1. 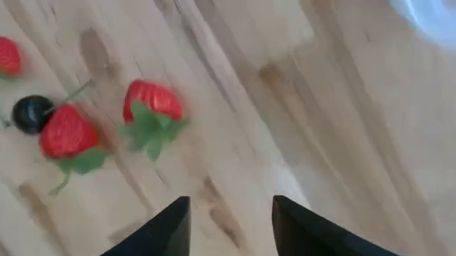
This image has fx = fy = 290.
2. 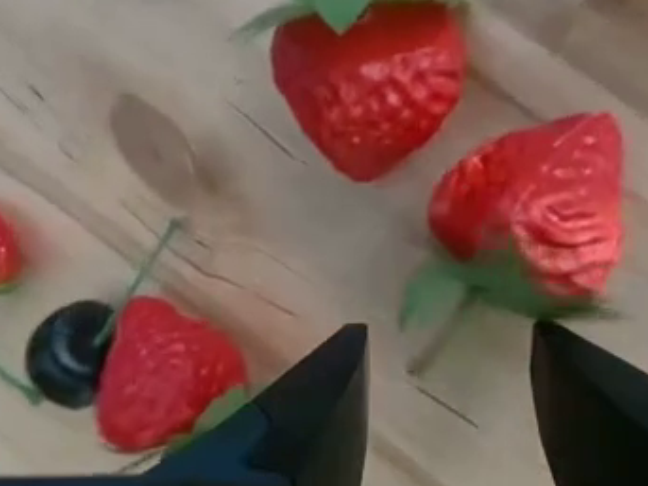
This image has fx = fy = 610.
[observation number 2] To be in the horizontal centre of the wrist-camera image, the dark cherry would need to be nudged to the right.
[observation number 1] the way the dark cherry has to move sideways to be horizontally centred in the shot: right.
